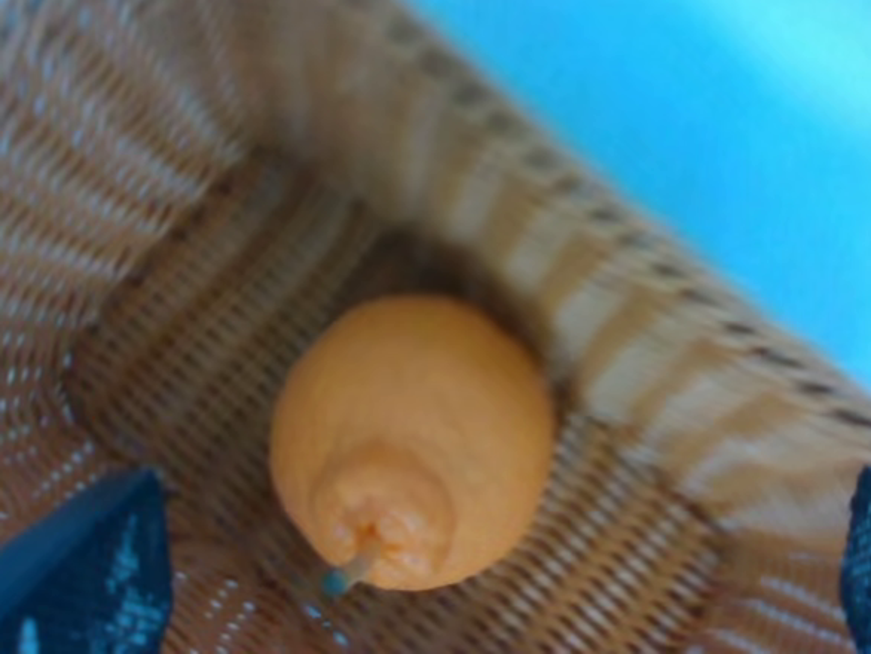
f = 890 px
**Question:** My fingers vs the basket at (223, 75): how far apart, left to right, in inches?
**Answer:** Probably 3.1 in to the left.

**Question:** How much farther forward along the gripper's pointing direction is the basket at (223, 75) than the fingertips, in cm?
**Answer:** It's 17.5 cm.

